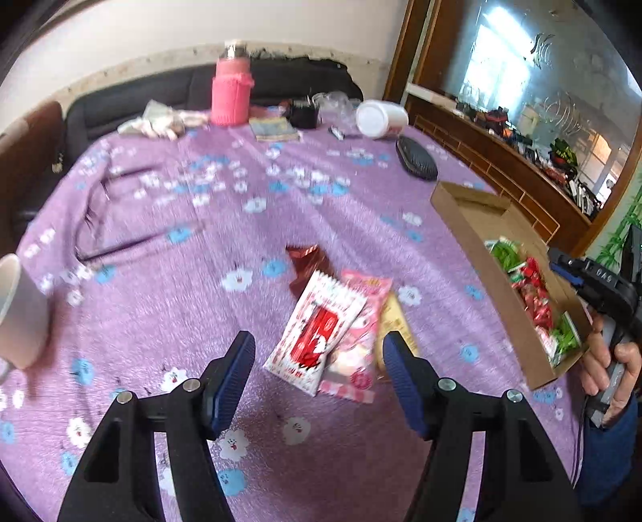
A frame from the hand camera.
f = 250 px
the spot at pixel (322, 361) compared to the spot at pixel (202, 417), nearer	spot at pixel (202, 417)
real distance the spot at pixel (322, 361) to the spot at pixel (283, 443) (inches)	2.3
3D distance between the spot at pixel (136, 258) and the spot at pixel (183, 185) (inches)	4.8
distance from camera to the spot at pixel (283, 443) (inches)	4.7
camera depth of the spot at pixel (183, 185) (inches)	10.3
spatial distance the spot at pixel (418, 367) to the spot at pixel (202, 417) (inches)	3.1
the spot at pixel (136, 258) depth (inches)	7.2
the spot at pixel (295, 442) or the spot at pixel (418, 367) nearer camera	spot at pixel (418, 367)
